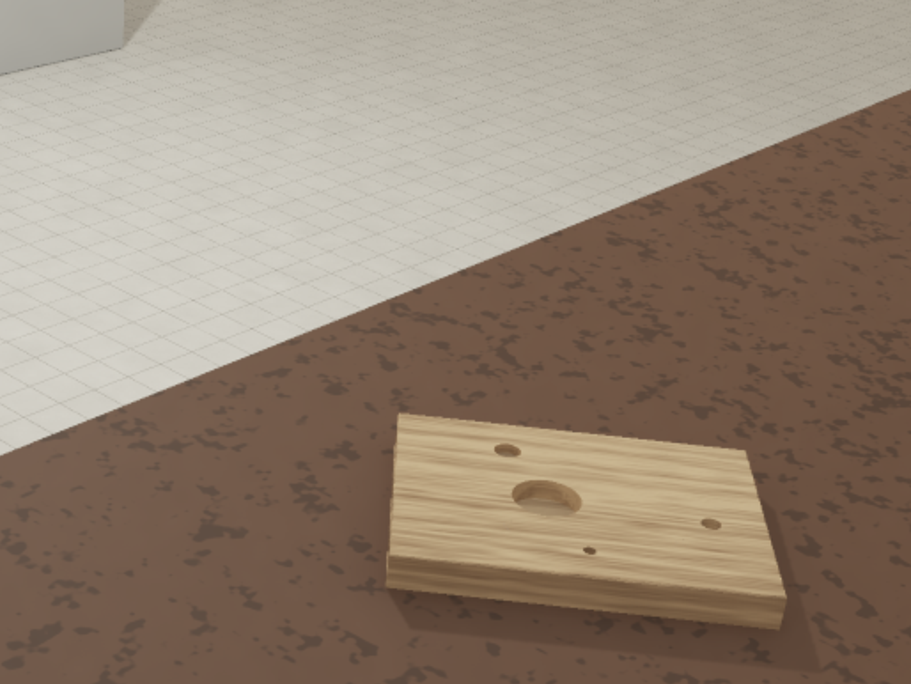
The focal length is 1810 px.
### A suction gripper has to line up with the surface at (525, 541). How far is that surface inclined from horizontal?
About 0 deg.

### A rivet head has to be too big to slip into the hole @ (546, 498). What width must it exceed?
About 2.4 cm.

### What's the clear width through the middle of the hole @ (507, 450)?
About 1.0 cm.

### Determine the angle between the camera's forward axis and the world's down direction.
About 65 deg.

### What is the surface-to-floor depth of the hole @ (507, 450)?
About 0.4 cm.

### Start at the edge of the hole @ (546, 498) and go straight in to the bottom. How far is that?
About 0.7 cm.

